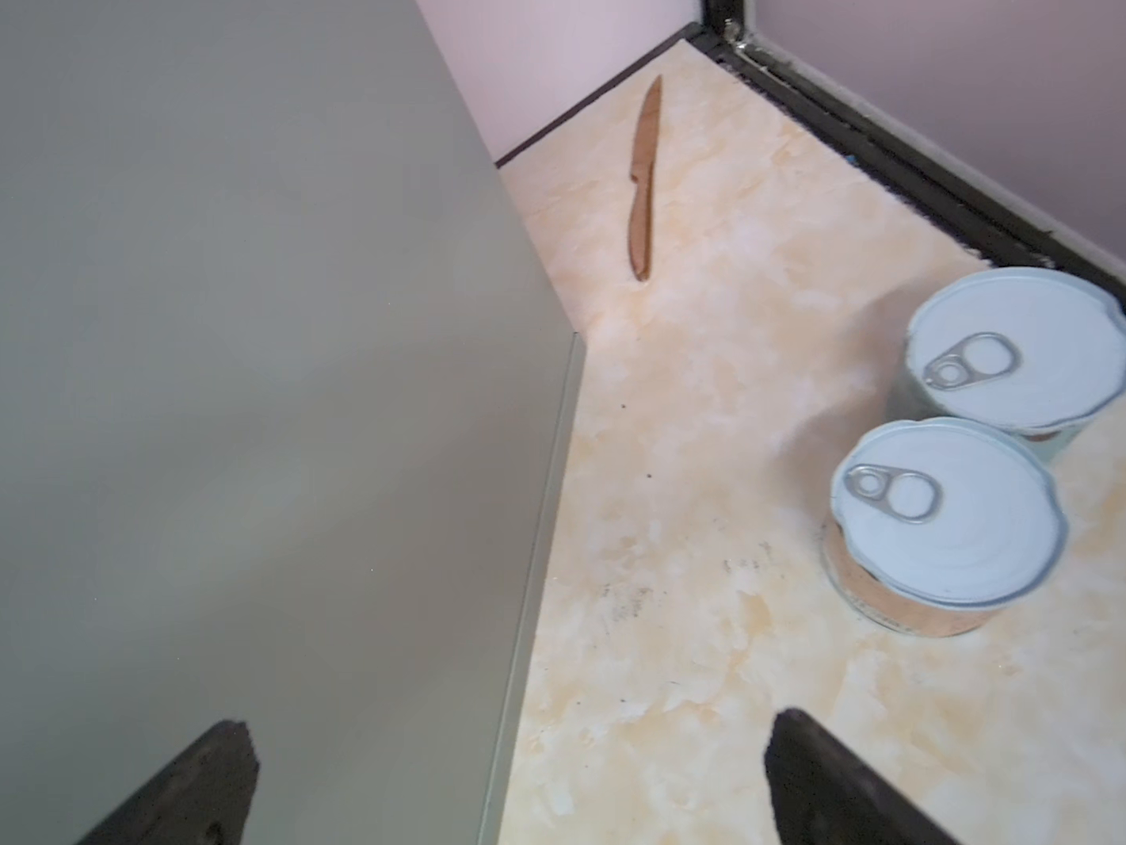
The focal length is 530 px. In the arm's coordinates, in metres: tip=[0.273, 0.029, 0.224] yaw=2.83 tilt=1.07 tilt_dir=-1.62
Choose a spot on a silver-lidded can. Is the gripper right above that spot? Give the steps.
Silver-lidded can: at (1023, 348)
Where the gripper would land: (692, 767)
Gap right in the image: about 0.170 m
Gap up in the image: about 0.139 m
Image right, in the arm's axes = (cos(yaw), sin(yaw)) = (cos(2.83), sin(2.83)) = (-0.952, 0.307)
Image up, in the arm's axes = (-sin(yaw), cos(yaw)) = (-0.307, -0.952)
Move = gap right * image right + gap up * image up = 0.170 * (-0.952, 0.307) + 0.139 * (-0.307, -0.952) = (-0.205, -0.080) m
Goal = tip + move = (0.273, 0.029) + (-0.205, -0.080) = (0.068, -0.051) m
Distance to move = sqrt((-0.205)^2 + (-0.080)^2) = 0.220 m
Lined up (within 0.02 m)? 0.220 >= 0.02, so no
